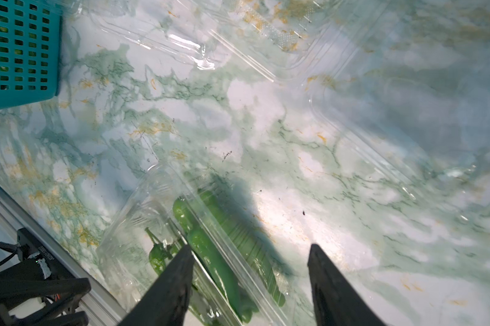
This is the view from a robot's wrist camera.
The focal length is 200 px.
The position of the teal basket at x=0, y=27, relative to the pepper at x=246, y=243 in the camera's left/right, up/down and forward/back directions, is 277 millimeters to the left, 208 millimeters up and 39 millimeters forward.
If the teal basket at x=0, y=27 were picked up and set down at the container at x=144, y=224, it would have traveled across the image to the right.
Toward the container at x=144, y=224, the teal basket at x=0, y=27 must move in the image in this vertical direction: down.
